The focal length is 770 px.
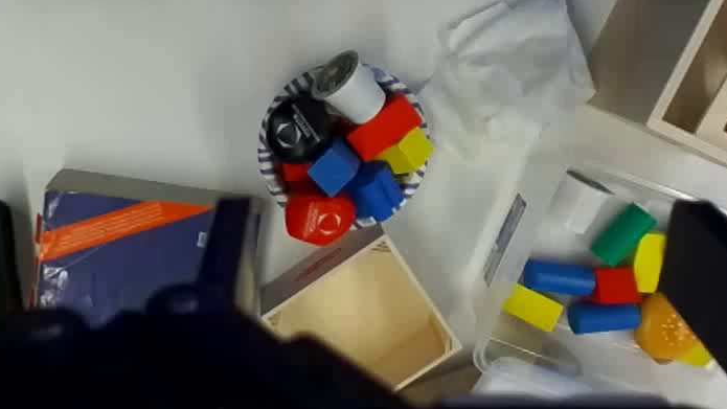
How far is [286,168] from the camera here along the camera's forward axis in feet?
2.14

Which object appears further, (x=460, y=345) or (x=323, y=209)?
(x=460, y=345)

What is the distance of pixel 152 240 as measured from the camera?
650 millimetres

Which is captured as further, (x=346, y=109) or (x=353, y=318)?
(x=353, y=318)

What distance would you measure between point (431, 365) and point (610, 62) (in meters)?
0.33

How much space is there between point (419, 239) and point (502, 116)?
14.8 cm

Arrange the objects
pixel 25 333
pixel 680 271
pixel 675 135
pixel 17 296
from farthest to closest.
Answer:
pixel 17 296 > pixel 675 135 > pixel 680 271 > pixel 25 333

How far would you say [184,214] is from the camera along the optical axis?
2.135 feet

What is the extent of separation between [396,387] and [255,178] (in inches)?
9.53

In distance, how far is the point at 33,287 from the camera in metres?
0.69

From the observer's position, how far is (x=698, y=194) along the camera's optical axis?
775mm

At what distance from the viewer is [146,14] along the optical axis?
643 millimetres

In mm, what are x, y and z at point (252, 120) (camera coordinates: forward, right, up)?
(687, -101, 76)

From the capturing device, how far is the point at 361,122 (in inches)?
25.23

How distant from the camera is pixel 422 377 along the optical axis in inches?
30.62

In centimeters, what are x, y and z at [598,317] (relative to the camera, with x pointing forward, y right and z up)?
(75.3, 22.1, -10.5)

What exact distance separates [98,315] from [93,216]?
0.297ft

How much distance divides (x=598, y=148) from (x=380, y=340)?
281mm

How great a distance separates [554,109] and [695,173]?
0.552ft

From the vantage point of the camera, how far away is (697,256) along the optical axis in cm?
15.2

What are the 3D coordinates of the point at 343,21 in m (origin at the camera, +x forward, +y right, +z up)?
(0.673, -0.018, 0.163)

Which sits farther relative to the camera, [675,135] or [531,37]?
[531,37]

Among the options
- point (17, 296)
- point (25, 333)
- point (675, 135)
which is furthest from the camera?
point (17, 296)
